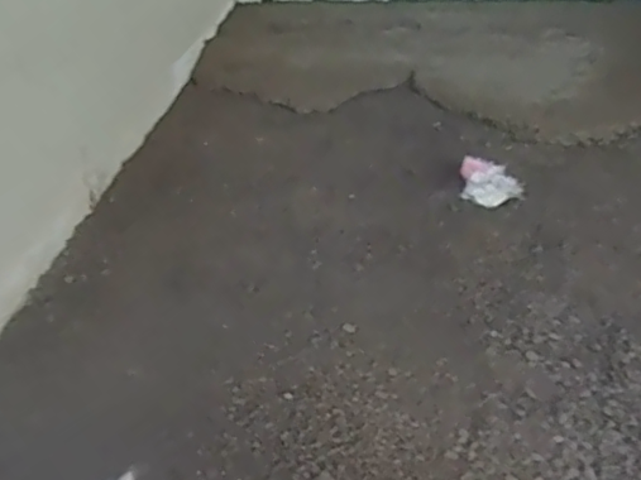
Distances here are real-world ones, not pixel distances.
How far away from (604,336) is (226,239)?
0.66m

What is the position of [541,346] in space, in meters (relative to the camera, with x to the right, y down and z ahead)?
(0.335, 0.162, 1.089)

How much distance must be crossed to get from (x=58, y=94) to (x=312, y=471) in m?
0.96

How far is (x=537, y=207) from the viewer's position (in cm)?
142.5

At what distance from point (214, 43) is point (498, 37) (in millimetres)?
930

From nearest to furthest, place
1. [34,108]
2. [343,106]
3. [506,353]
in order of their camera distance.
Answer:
[506,353]
[34,108]
[343,106]

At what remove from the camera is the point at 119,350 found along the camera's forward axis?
109.2 cm

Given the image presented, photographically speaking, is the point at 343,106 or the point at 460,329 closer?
the point at 460,329

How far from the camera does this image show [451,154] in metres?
1.61

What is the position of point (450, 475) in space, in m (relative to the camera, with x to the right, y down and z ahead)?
(0.162, 0.294, 0.889)

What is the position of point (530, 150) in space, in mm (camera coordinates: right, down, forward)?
(474, -202, 1621)

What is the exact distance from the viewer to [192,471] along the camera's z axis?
891 mm

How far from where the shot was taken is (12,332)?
1128 mm

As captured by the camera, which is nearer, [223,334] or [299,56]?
[223,334]

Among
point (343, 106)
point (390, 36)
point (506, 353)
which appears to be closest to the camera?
point (506, 353)

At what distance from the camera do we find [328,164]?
5.239ft

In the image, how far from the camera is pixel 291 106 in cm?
193.0

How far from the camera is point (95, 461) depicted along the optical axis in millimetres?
920

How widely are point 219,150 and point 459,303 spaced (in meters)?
0.80

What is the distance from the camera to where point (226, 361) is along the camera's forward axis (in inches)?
41.23

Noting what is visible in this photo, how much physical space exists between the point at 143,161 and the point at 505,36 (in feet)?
4.41

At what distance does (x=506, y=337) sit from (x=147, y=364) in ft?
1.81

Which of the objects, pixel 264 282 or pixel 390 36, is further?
pixel 390 36
